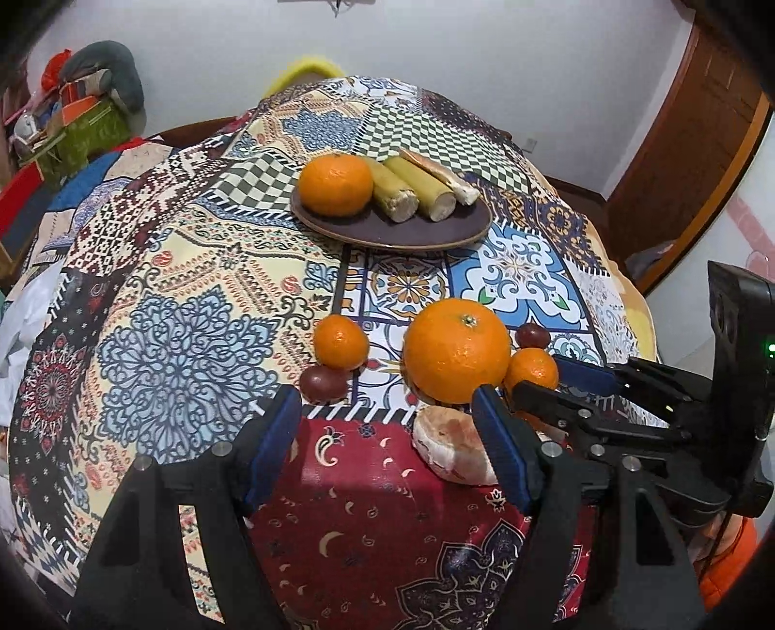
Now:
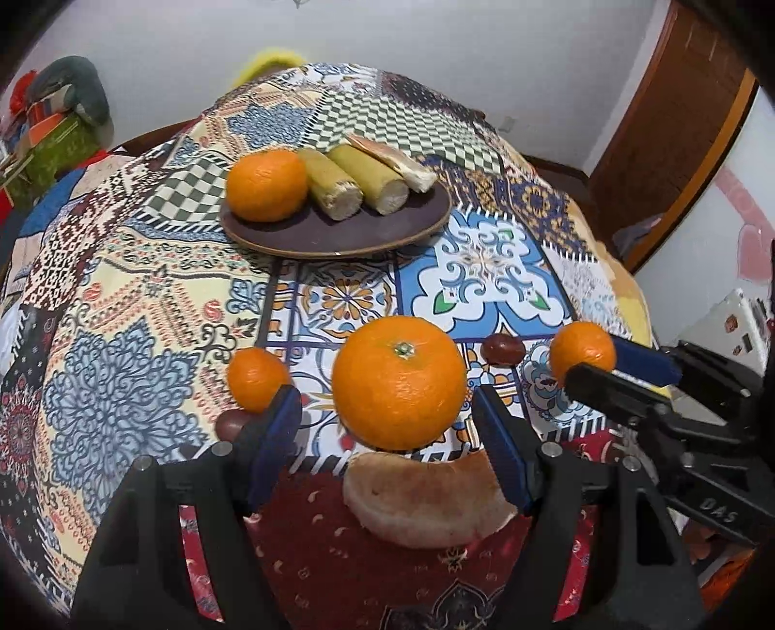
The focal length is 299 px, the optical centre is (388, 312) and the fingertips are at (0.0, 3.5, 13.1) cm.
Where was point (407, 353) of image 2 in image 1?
[471, 322]
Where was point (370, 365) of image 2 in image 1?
[444, 328]
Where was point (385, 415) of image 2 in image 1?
[455, 368]
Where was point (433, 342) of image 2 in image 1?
[488, 317]
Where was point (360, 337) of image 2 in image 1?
[428, 312]
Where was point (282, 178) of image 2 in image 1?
[353, 179]
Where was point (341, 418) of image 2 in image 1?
[409, 378]
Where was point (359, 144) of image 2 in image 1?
[411, 157]
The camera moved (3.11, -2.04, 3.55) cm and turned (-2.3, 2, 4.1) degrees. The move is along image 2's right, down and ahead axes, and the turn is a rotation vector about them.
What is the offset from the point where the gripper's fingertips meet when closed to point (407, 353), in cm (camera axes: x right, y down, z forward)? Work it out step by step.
Match in image 1: (471, 322)
Lens distortion: small
Without the rotation = (471, 322) rotated by (2.3, -2, -4.1) degrees = (460, 304)
Parallax in x = 460 - 407 = 53 px
Pixels from centre = 460 - 388 = 72 px
Depth = (focal length × move right - pixels from centre × move ahead) / parallax = (299 × 3.11 - 72 × 3.55) / 53 = (929.89 - 255.6) / 53 = 674.29 / 53 = 12.7 cm
Right of the camera = (x - centre x) × depth / focal length = (407 - 388) × 12.7 / 299 = 0.8 cm
Down from the camera = (y - centre y) × depth / focal length = (353 - 312) × 12.7 / 299 = 1.7 cm
From the fingertips = (right, down, depth) - fingertips = (0.8, 1.7, 12.7) - (0.0, 3.5, 13.1) = (0.8, -1.8, -0.4) cm
Between the fingers? maybe
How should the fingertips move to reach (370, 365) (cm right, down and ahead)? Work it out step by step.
Match in image 1: (444, 328)
Lens distortion: small
Without the rotation = (444, 328) rotated by (2.3, -2, -4.1) degrees = (434, 312)
Parallax in x = 434 - 370 = 64 px
Pixels from centre = 434 - 388 = 46 px
Depth = (focal length × move right - pixels from centre × move ahead) / parallax = (299 × 3.11 - 46 × 3.55) / 64 = (929.89 - 163.3) / 64 = 766.59 / 64 = 12.0 cm
Right of the camera = (x - centre x) × depth / focal length = (370 - 388) × 12.0 / 299 = -0.7 cm
Down from the camera = (y - centre y) × depth / focal length = (365 - 312) × 12.0 / 299 = 2.1 cm
From the fingertips = (right, down, depth) - fingertips = (-0.7, 2.1, 12.0) - (0.0, 3.5, 13.1) = (-0.7, -1.4, -1.1) cm
Between the fingers? maybe
